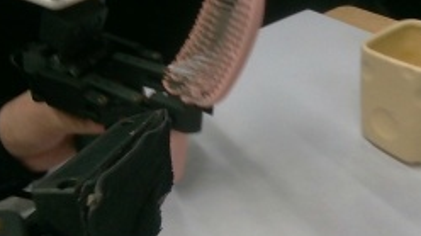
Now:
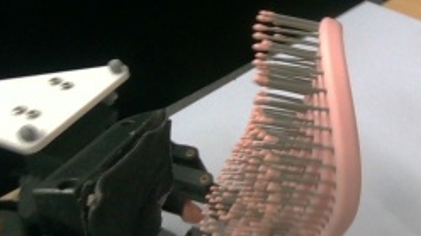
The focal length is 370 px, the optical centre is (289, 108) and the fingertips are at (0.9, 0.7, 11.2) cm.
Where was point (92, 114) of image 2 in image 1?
[91, 3]
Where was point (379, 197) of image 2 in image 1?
[299, 133]
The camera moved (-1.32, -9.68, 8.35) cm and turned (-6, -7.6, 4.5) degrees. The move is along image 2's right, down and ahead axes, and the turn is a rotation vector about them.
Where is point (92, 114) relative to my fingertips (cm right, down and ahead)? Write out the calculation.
Same point in image 1: (91, 3)
Lens distortion: small
Corrected for the turn = (91, 3) rotated by (6, 7.6, -4.5) degrees = (136, -19)
Shift in y = -19 - 114 = -133 px
Pixels from centre = -19 - 108 = -127 px
Depth = (focal length * move down - pixels from centre * move ahead) / shift = (370 * (-9.68) - (-127) * 8.35) / (-133) = (-3581.6 - (-1060.45)) / (-133) = -2521.15 / (-133) = 19.0 cm
Right of the camera = (x - centre x) * depth / focal length = (92 - 289) * 19.0 / 370 = -10.1 cm
Down from the camera = (y - centre y) * depth / focal length = (114 - 108) * 19.0 / 370 = 0.3 cm
From the fingertips = (right, down, depth) - fingertips = (-10.1, 0.3, 19.0) - (0.9, 0.7, 11.2) = (-11.0, -0.4, 7.8) cm
Would closing now pinch that exact spot? no
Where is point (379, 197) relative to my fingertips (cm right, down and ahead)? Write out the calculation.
Same point in image 1: (299, 133)
Lens distortion: small
Corrected for the turn = (299, 133) rotated by (6, 7.6, -4.5) degrees = (349, 91)
Shift in y = 91 - 197 = -106 px
Pixels from centre = 91 - 108 = -17 px
Depth = (focal length * move down - pixels from centre * move ahead) / shift = (370 * (-9.68) - (-17) * 8.35) / (-106) = (-3581.6 - (-141.95)) / (-106) = -3439.65 / (-106) = 32.4 cm
Right of the camera = (x - centre x) * depth / focal length = (379 - 289) * 32.4 / 370 = 7.9 cm
Down from the camera = (y - centre y) * depth / focal length = (197 - 108) * 32.4 / 370 = 7.8 cm
From the fingertips = (right, down, depth) - fingertips = (7.9, 7.8, 32.4) - (0.9, 0.7, 11.2) = (7.0, 7.1, 21.2) cm
Would closing now pinch that exact spot? no
